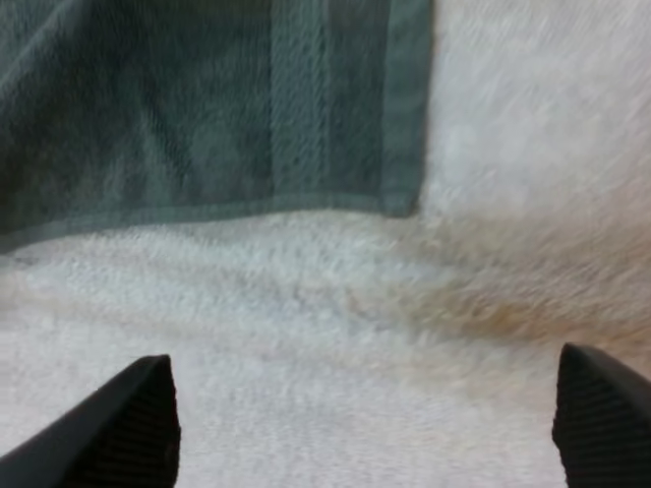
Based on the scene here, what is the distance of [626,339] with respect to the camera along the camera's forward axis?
0.241 m

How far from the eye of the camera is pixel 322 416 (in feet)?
0.916

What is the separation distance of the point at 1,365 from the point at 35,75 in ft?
0.503

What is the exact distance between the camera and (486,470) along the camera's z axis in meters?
0.257

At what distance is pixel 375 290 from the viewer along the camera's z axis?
0.273 m

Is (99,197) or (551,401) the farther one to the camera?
(99,197)

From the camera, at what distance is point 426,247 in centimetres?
26.6

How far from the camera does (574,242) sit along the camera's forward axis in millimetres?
248

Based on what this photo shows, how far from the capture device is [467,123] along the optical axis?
0.261 metres

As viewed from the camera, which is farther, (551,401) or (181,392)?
(181,392)

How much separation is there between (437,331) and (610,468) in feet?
0.569

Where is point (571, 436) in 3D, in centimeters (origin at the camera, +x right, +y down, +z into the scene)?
(4.0, 3.1, 10.4)

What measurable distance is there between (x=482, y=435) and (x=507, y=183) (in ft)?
0.344

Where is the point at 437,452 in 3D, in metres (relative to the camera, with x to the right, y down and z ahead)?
(0.044, 0.084, 0.263)

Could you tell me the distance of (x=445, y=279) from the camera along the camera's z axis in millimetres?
263

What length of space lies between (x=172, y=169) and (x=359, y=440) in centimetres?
15.5

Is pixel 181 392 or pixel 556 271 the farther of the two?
pixel 181 392

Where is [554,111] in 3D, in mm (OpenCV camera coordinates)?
(89, -57, 251)

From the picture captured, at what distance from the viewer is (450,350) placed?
0.262m

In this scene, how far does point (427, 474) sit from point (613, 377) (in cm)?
18.9

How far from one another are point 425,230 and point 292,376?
3.56 inches
